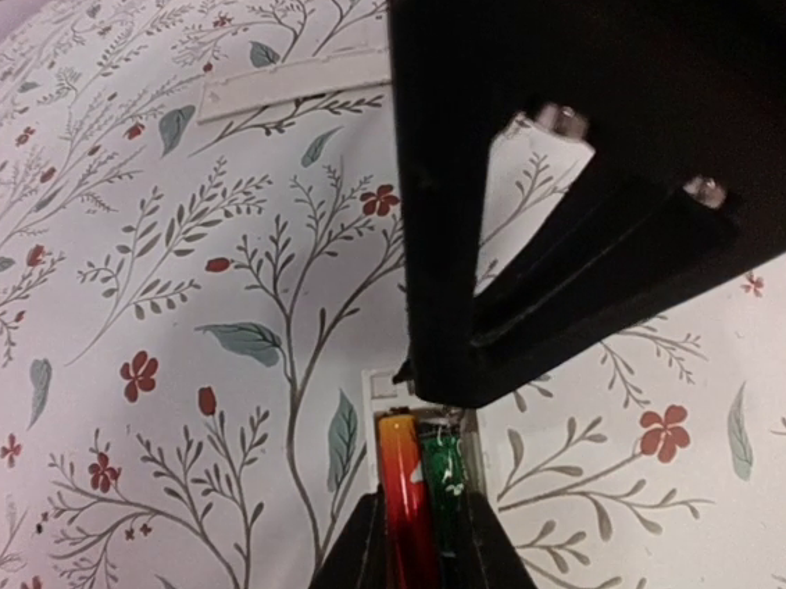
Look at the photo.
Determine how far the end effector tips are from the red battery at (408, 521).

0.005 metres.

